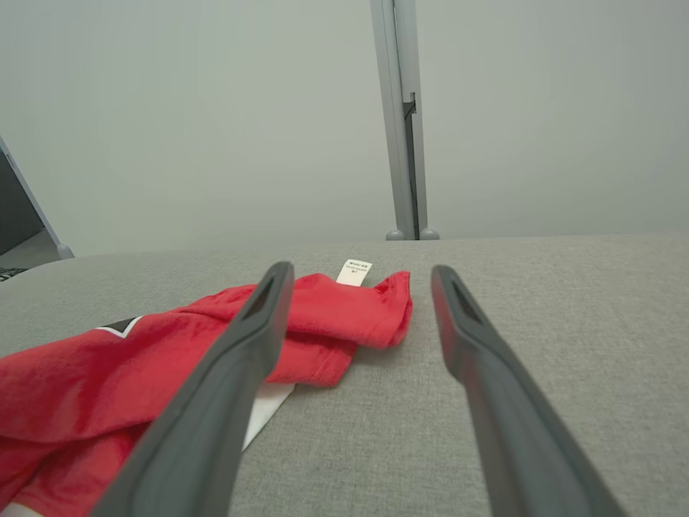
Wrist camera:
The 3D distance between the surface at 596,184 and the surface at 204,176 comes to 77 centimeters.
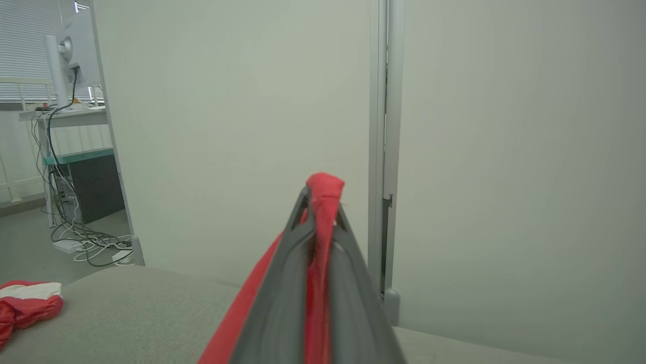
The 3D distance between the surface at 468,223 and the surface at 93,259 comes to 175 centimeters.
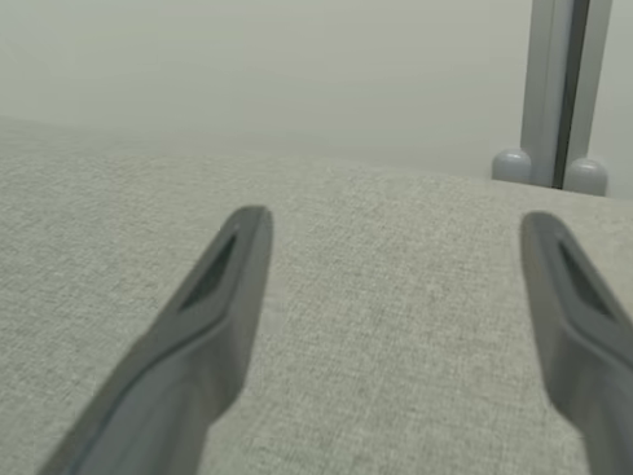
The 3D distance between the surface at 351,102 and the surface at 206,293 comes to 57 centimeters.
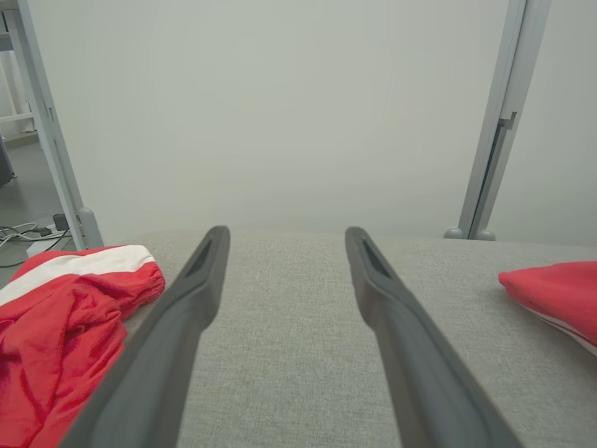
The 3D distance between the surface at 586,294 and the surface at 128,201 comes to 89 centimeters.
